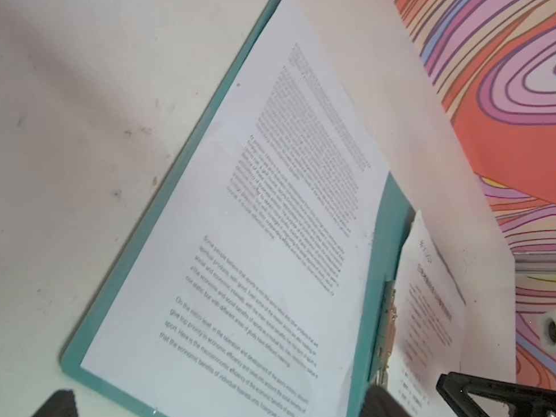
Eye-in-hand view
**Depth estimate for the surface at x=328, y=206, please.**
About 0.34 meters.

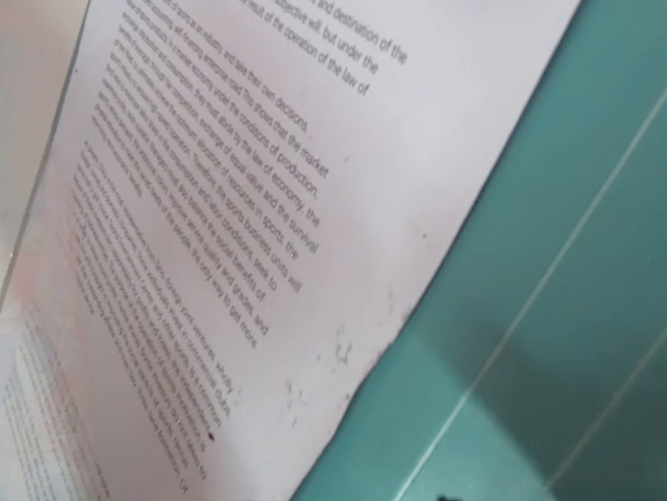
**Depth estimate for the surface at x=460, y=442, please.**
About 0.12 meters.

